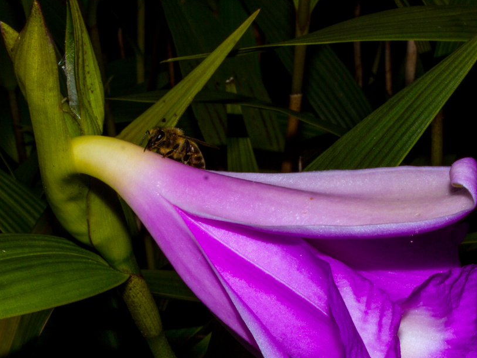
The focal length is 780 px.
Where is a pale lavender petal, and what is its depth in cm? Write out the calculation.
Position in the image: (289, 194)
Edges: (78, 168), (472, 208)
Size in pixels = sqrt((472 - 78)^2 + (208 - 168)^2) = 396 px
True size: about 7.6 cm
Distance from the camera = focal length * true size / size in pixels = 780 * 7.6 / 396 = 15.0 cm
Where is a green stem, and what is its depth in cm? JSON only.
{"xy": [164, 349], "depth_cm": 17.9}
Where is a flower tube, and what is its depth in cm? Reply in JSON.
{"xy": [342, 304], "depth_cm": 14.4}
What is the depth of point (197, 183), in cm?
15.3
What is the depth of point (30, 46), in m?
0.14
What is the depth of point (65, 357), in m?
0.29
